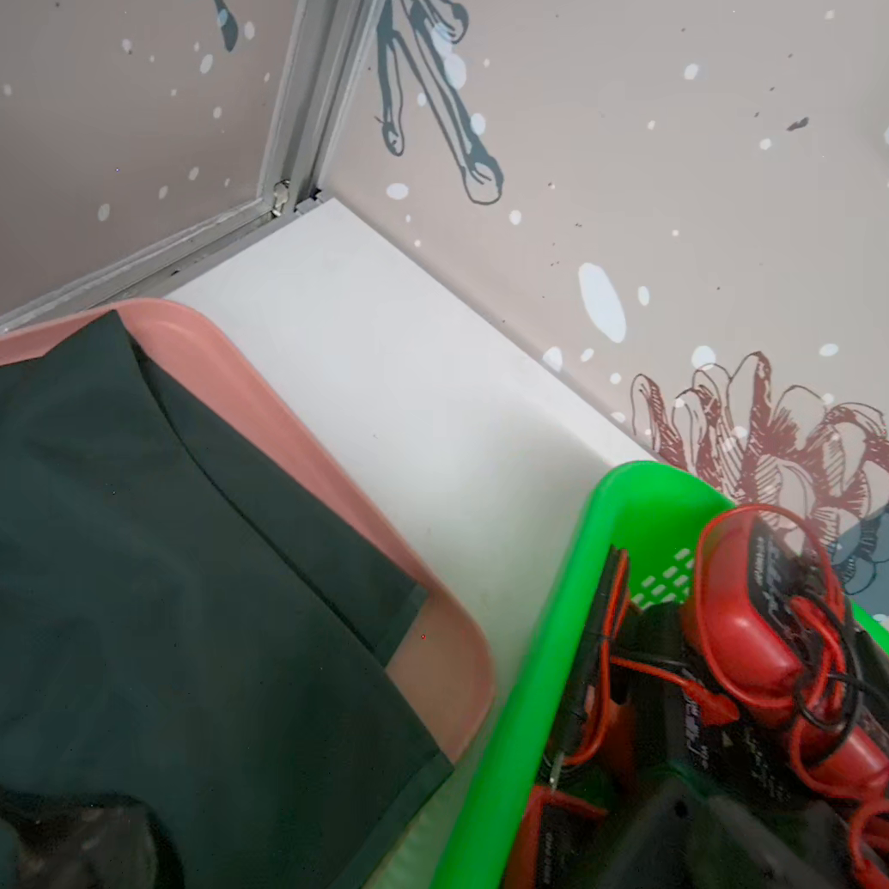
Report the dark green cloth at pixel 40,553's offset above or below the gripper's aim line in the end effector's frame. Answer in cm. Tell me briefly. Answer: Go 3.0 centimetres down.
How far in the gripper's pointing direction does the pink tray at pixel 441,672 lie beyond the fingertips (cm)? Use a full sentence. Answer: Looking down the gripper's axis, the fingertips are behind the pink tray by 15.5 centimetres.
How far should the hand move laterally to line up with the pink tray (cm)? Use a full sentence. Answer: Laterally, the pink tray lies away from the gripper tips by 1.0 centimetres to the right.
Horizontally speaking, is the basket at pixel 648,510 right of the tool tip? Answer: Yes
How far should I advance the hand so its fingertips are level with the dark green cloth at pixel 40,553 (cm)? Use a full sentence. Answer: Along where the gripper points, the separation between its tips and the dark green cloth is 12.8 centimetres.
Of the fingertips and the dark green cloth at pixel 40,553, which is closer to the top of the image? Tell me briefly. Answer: The dark green cloth at pixel 40,553 is closer to the top edge than the fingertips.
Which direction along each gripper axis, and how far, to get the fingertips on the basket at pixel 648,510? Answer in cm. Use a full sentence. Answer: Move 10.7 centimetres to the right, 4.0 centimetres down and 18.1 centimetres forward.
